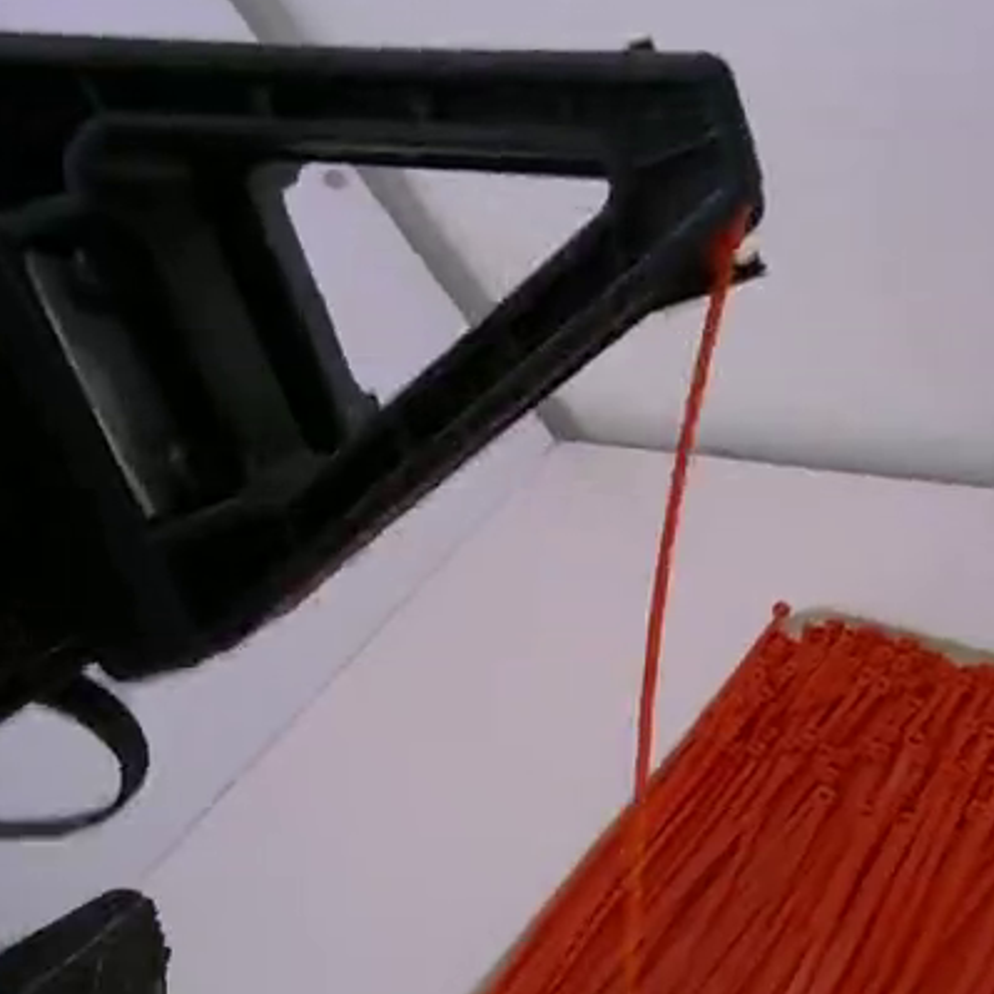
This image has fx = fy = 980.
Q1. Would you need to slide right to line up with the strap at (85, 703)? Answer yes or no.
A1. No

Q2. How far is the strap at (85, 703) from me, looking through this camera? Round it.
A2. 5 in

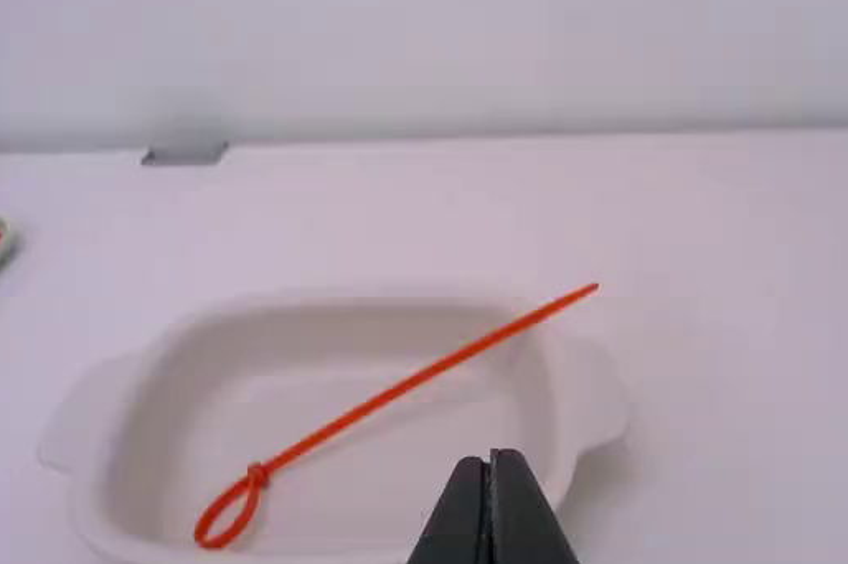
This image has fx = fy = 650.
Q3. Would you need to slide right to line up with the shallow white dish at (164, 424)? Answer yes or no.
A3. No

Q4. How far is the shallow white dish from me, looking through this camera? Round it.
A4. 11 in

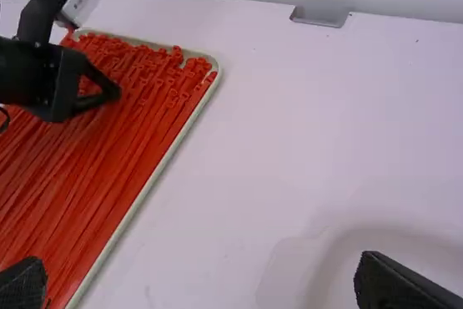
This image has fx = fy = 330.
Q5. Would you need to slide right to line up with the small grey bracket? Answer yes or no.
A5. Yes

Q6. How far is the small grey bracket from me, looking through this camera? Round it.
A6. 15 in

